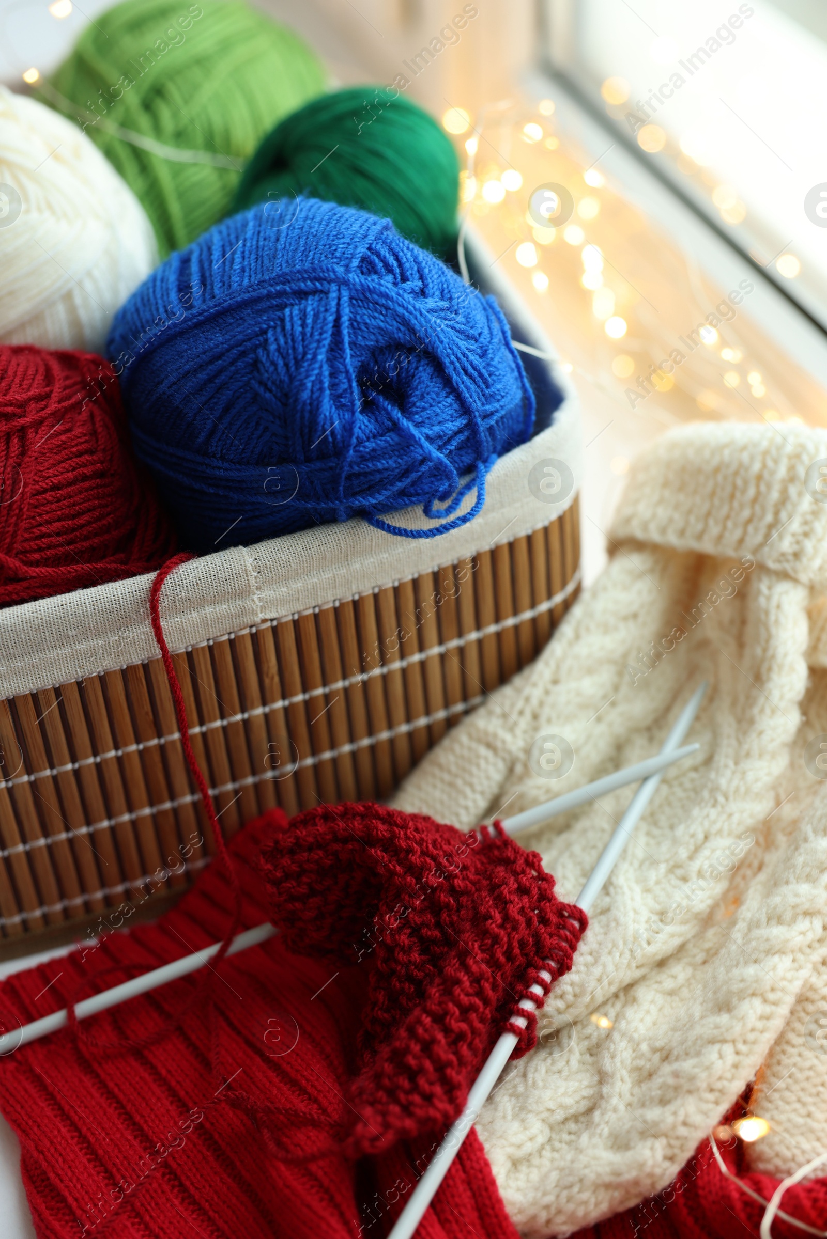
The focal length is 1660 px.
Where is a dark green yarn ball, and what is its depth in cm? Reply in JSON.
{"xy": [364, 163], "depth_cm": 58.0}
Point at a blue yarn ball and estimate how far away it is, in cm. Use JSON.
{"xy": [316, 377], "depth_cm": 49.1}
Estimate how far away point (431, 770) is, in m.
0.563
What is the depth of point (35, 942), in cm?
56.4
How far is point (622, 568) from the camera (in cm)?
57.2
